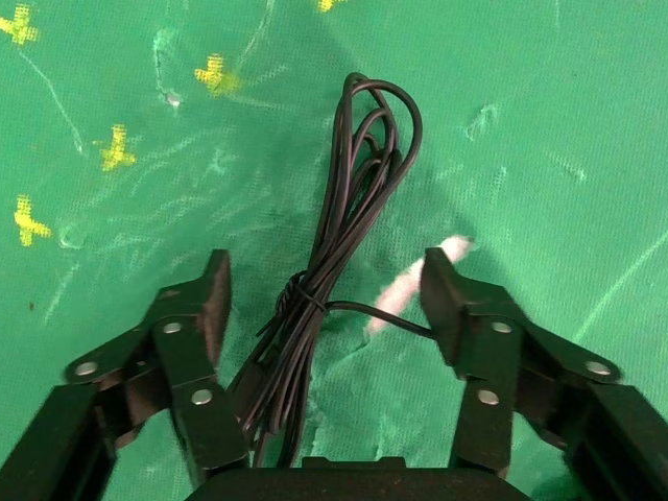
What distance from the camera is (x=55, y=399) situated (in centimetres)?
8.5

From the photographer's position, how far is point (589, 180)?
169 millimetres

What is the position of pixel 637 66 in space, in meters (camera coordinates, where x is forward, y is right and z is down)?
(0.171, 0.108, -0.066)

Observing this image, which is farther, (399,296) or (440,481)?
(399,296)

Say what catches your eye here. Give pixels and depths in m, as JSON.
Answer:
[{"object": "white tear", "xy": [407, 288], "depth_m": 0.161}]

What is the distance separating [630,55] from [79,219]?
20.2 cm

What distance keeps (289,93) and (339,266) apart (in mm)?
62

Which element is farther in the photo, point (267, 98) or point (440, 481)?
point (267, 98)

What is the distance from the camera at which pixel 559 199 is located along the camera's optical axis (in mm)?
168

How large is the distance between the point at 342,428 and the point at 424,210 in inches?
3.19

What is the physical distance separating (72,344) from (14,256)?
0.117ft

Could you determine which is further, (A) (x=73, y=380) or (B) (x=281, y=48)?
(B) (x=281, y=48)

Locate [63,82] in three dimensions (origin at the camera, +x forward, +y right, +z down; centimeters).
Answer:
(14.8, -9.2, -5.7)

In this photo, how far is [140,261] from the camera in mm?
150

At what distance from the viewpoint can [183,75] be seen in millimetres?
153

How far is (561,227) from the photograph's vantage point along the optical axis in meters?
0.168

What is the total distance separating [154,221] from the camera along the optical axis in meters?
0.150

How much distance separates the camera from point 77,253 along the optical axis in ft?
0.482
